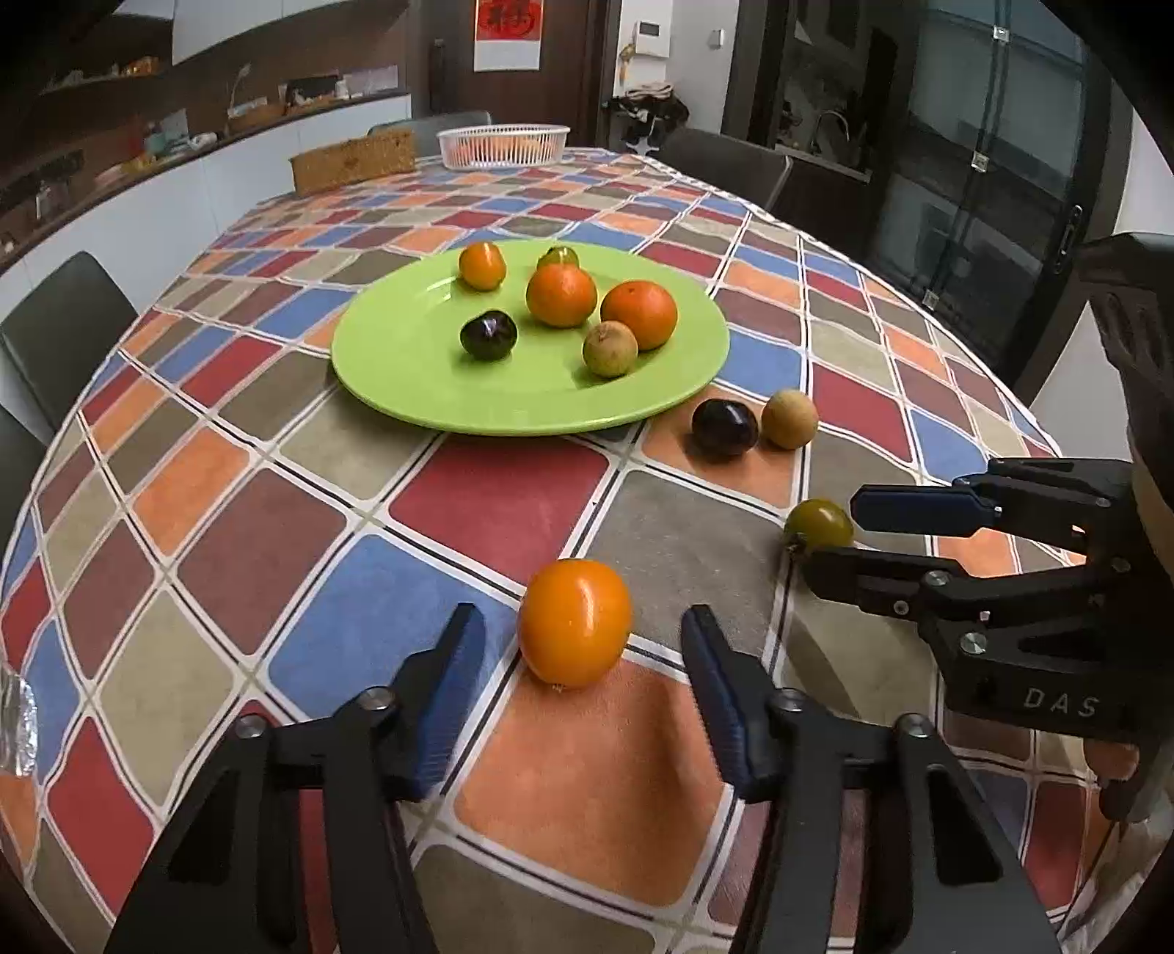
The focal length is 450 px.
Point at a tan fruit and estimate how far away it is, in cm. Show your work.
Position in the image: (609, 346)
Endpoints: (582, 349), (637, 349)
Apparent size = 637 - 582 = 55 px
Actual size: about 2.6 cm
Depth = focal length * actual size / apparent size = 450 * 2.6 / 55 = 21.3 cm
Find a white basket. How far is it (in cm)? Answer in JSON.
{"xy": [478, 147], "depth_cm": 61.8}
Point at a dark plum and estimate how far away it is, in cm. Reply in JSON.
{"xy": [491, 336], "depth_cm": 20.5}
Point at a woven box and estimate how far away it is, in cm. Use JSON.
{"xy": [381, 153], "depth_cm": 62.1}
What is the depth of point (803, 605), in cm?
14.7
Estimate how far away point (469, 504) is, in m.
0.17
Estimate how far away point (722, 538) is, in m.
0.16
